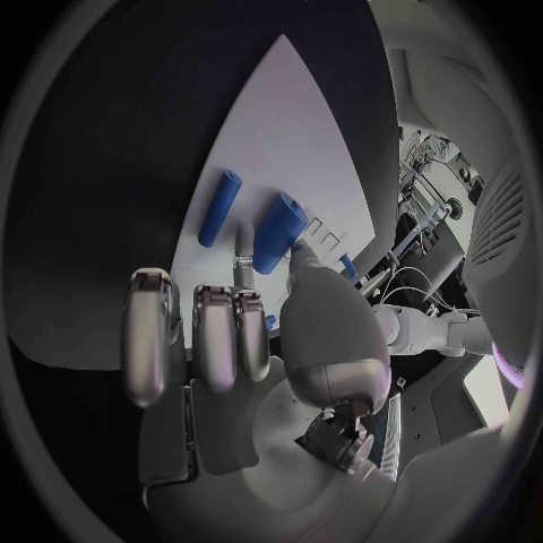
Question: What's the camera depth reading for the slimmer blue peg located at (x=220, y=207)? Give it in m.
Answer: 0.105

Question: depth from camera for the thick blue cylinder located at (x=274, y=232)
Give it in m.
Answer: 0.129

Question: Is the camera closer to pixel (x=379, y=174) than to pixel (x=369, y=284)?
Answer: Yep

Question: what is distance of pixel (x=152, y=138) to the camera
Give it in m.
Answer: 0.061

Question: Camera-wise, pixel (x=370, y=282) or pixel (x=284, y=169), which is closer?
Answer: pixel (x=284, y=169)

